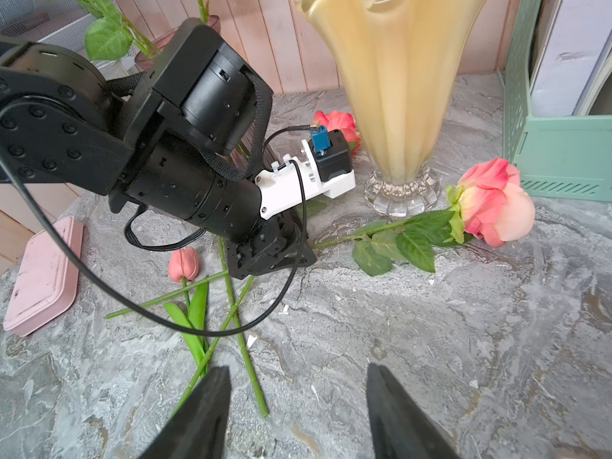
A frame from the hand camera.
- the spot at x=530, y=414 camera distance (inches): 8
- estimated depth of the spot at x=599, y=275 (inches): 10
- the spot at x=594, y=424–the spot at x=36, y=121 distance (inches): 15
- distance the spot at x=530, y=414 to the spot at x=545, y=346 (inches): 2
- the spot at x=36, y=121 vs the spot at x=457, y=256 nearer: spot at x=36, y=121
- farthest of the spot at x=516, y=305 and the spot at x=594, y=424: spot at x=516, y=305
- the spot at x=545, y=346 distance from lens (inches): 9
